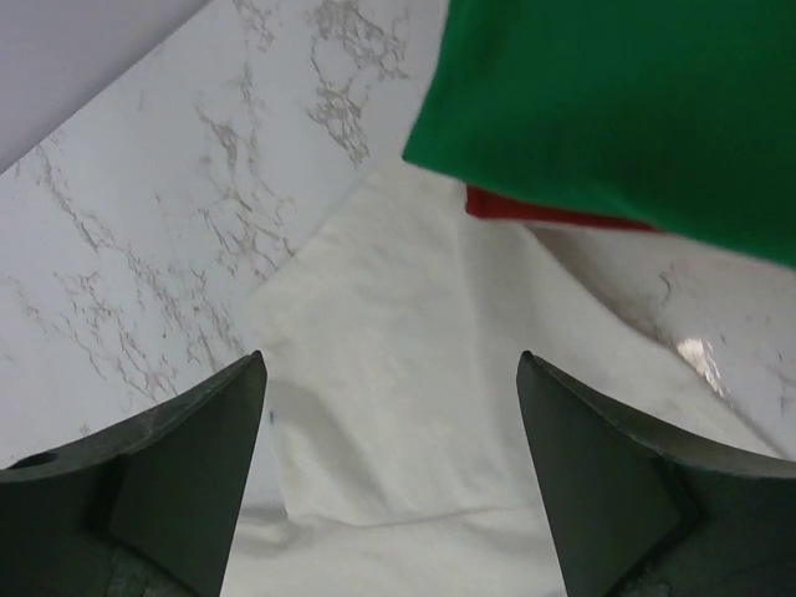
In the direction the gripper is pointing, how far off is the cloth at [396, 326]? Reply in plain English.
I'd say 8.2 centimetres.

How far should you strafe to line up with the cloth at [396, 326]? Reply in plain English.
0.3 centimetres right or so.

